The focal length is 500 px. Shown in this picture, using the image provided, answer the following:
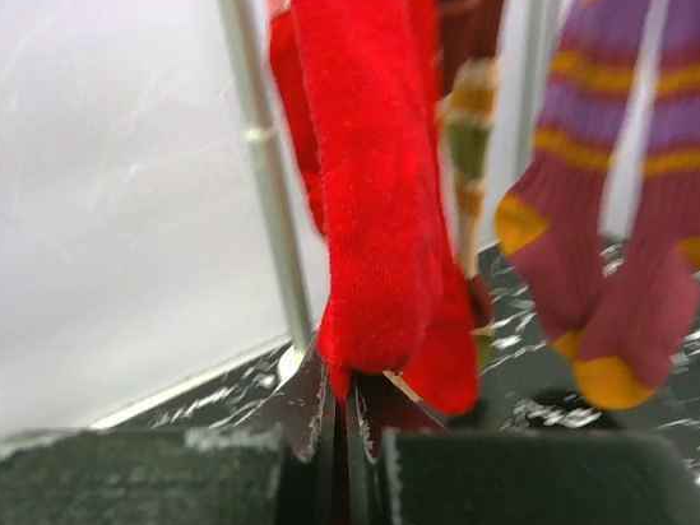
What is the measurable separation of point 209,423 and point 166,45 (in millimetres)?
339

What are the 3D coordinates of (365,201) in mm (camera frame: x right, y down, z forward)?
(3, -13, 110)

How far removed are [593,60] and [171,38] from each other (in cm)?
32.6

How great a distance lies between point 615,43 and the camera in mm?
303

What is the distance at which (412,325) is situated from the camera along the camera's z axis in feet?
0.342

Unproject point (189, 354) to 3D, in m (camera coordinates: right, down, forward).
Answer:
(-0.181, 0.104, 0.557)

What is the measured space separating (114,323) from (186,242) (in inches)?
4.37

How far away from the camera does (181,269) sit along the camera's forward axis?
1.681ft

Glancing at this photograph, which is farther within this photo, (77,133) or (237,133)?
(237,133)

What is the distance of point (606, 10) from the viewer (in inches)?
11.75

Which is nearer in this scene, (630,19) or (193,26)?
(630,19)

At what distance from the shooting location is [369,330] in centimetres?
10.1

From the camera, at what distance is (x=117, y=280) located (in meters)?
0.485

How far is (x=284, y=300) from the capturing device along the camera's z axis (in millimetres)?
435

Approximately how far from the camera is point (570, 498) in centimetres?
3.0

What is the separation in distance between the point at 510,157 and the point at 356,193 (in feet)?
2.058

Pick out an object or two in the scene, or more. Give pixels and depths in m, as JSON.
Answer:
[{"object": "red sock", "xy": [374, 198], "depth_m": 0.111}]

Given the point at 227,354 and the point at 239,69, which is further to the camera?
the point at 227,354
